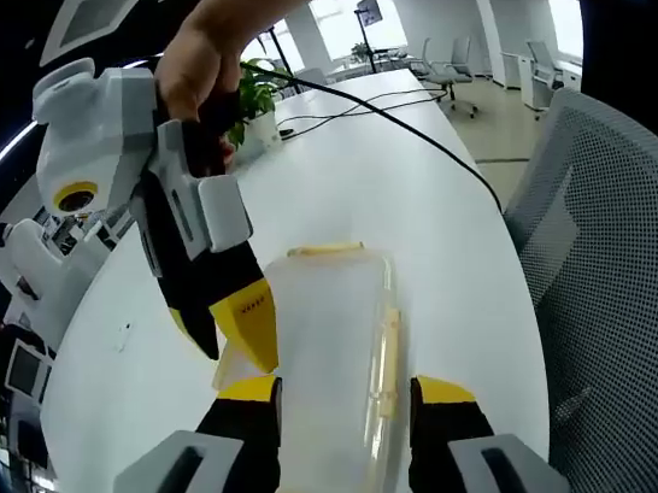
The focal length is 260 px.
(1) Of the spot at x=231, y=169 and the spot at x=364, y=66, which has the smaller depth?
Solution: That's the spot at x=231, y=169.
(2) Of the spot at x=311, y=98 and the spot at x=300, y=350, which has the smaller depth?
Solution: That's the spot at x=300, y=350.
(3) Of the spot at x=405, y=56 and the spot at x=211, y=78, which has the smaller depth?
Solution: That's the spot at x=211, y=78.
(4) Measure the straight-line distance from the spot at x=311, y=98 to the spot at x=364, y=66. I need it in inches.
Solution: I get 76.4 inches.
(5) camera to the spot at x=191, y=209 distance pls
I need it in inches.
Solution: Its depth is about 3.7 inches.
(6) How far is the spot at x=191, y=209 from the spot at x=211, y=78? I need it in inches.
Solution: Just about 3.1 inches.
